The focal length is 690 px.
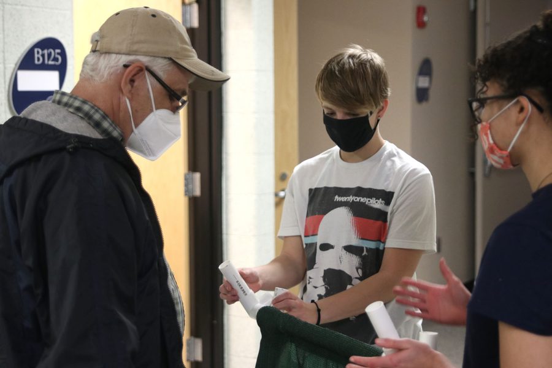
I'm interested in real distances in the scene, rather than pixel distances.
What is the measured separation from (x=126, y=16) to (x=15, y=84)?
40.5 inches

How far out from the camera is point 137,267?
1.31 m

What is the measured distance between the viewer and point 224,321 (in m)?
3.51

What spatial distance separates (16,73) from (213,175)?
1.35 m

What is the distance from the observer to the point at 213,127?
344 centimetres

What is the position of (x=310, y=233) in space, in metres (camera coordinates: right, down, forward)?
(0.10, 0.14, 1.90)

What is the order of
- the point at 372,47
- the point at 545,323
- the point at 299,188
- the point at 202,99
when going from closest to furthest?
1. the point at 545,323
2. the point at 299,188
3. the point at 202,99
4. the point at 372,47

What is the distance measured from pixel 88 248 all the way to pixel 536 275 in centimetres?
73

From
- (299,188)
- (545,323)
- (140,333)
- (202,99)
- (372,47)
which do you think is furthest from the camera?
(372,47)

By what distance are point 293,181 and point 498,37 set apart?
12.1ft

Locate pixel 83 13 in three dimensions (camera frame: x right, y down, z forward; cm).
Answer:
(-83, -74, 298)

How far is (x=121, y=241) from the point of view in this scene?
1.24 m

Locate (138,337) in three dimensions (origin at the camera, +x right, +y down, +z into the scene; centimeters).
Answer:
(-26, 28, 128)

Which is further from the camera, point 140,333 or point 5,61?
point 5,61

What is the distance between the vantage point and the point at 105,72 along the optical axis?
1374mm

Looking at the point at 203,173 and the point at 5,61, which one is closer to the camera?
the point at 5,61

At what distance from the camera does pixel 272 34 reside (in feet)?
11.5

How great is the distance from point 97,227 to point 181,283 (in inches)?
91.0

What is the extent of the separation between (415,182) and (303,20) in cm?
326

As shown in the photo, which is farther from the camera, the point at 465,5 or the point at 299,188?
the point at 465,5

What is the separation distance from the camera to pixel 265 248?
3.51 meters

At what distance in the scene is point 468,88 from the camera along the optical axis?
5480mm

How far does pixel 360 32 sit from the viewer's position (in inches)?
187
